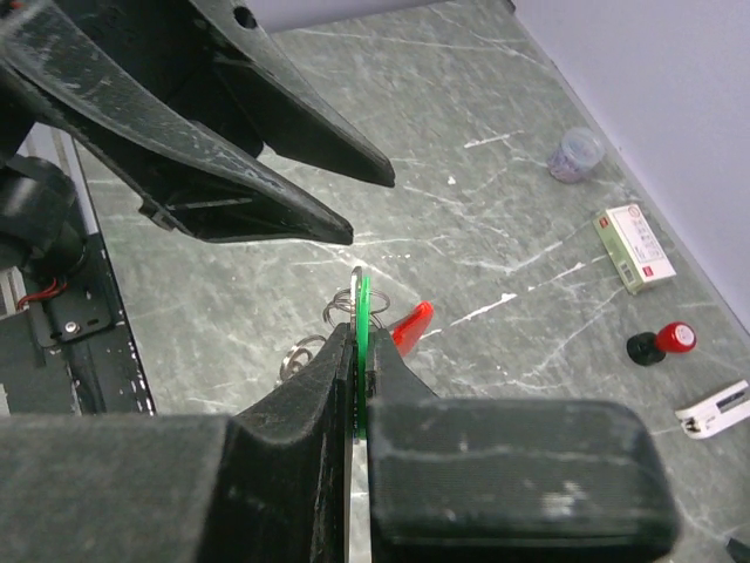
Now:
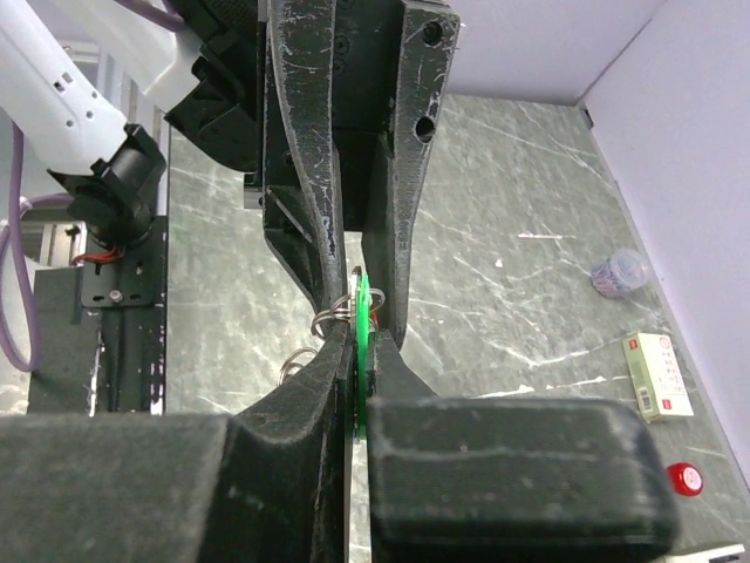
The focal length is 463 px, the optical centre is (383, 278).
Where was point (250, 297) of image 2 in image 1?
[209, 288]
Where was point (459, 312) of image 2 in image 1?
[424, 241]
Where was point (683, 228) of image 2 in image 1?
[628, 90]
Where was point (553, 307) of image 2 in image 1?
[517, 209]
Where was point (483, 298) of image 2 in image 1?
[444, 220]
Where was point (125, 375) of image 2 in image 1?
[108, 402]
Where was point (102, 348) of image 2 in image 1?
[77, 382]
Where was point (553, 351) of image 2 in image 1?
[527, 252]
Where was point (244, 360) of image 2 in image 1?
[222, 351]
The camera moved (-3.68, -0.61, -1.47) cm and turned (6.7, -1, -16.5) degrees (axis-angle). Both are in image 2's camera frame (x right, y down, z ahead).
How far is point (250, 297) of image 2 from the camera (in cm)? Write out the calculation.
Match in image 1: (209, 288)
Lens distortion: small
Without the rotation = (209, 288) rotated by (-6.7, 1, 16.5) degrees = (214, 293)
Disparity in x = 214 - 250 = -36 px
Pixels from centre = 214 - 383 = -169 px
Depth = (focal length × move right - pixels from centre × move ahead) / disparity = (463 × (-3.68) - (-169) × (-1.47)) / (-36) = (-1703.84 - 248.43) / (-36) = -1952.27 / (-36) = 54.2 cm
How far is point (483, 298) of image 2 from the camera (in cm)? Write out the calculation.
Match in image 1: (444, 220)
Lens distortion: small
Without the rotation = (444, 220) rotated by (-6.7, 1, 16.5) degrees = (458, 294)
Disparity in x = 458 - 483 = -25 px
Pixels from centre = 458 - 383 = 75 px
Depth = (focal length × move right - pixels from centre × move ahead) / disparity = (463 × (-3.68) - 75 × (-1.47)) / (-25) = (-1703.84 - (-110.25)) / (-25) = -1593.59 / (-25) = 63.7 cm
